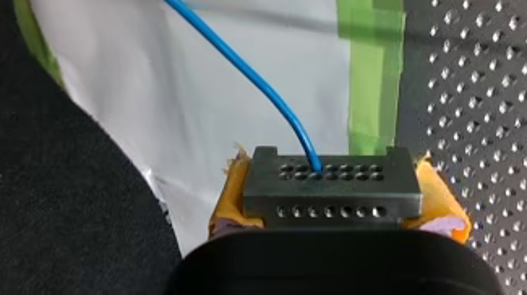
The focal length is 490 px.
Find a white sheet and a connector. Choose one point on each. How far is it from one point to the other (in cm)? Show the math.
White sheet: pixel (221, 125), depth ≈ 49.4 cm
Connector: pixel (331, 180), depth ≈ 11.8 cm
Gap in the image plane ≈ 10.5 cm
Depth gap = 49.4 - 11.8 = 37.6 cm
Straight-line distance = √(gap in the image plane² + depth gap²) = √(10.5² + 37.6²) = 39.0 cm
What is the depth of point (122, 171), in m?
0.61
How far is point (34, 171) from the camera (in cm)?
54.3
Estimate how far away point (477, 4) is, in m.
0.31
